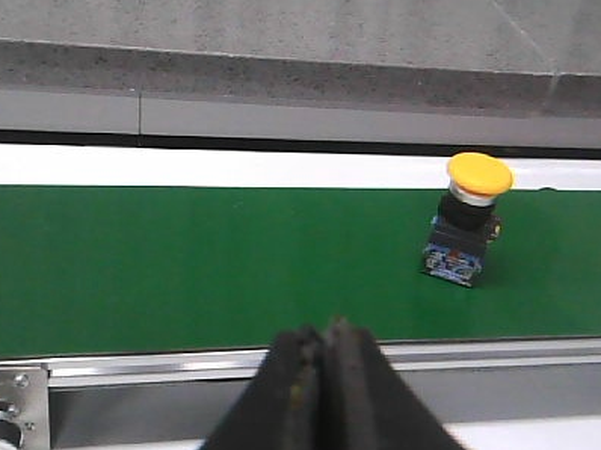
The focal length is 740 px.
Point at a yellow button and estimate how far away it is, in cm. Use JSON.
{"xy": [482, 174], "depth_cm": 42.1}
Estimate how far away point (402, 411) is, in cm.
8.9
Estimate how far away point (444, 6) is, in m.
0.794
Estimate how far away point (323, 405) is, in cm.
10.7
